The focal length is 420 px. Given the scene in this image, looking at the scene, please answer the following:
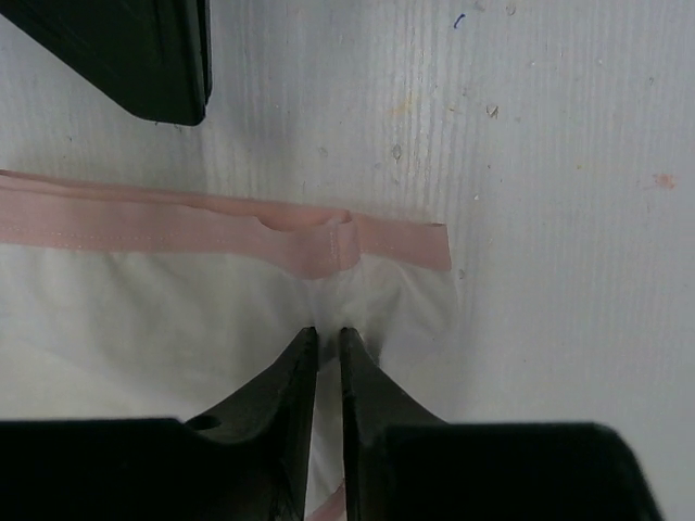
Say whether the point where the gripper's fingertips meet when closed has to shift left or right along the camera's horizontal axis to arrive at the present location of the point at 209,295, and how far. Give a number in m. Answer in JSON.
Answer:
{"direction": "left", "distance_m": 0.042}

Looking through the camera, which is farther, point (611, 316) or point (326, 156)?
point (611, 316)

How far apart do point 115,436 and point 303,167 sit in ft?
0.388

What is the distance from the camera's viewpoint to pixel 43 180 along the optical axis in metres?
0.136

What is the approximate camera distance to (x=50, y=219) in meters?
0.137

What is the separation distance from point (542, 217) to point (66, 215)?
163 millimetres

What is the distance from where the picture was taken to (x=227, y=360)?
0.151 meters

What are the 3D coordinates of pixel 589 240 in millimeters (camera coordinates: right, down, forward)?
(88, -9, 157)

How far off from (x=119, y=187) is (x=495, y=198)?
0.128 metres

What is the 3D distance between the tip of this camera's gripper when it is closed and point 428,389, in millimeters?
47

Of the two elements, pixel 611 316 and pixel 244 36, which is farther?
pixel 611 316

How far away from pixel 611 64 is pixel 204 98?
14.0cm

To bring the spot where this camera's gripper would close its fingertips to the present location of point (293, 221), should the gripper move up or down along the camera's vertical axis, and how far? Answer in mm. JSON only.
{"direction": "up", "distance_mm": 39}

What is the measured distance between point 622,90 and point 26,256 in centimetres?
21.1

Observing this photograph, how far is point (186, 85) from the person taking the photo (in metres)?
0.067

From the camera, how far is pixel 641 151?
0.152 meters

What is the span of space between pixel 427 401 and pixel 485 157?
9.4 cm

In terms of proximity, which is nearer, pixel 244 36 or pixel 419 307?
pixel 244 36

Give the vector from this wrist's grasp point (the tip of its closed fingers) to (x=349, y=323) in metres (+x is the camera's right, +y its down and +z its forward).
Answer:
(0.006, -0.003, 0.003)

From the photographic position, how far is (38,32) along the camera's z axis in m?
0.061

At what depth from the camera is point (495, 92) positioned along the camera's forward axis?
143mm

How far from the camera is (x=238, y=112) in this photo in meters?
0.137

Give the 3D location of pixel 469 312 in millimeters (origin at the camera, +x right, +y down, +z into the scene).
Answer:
(43, 18, 159)

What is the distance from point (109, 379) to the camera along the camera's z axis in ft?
0.492

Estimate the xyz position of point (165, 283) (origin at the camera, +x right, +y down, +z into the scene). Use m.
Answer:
(-0.065, 0.007, 0.144)
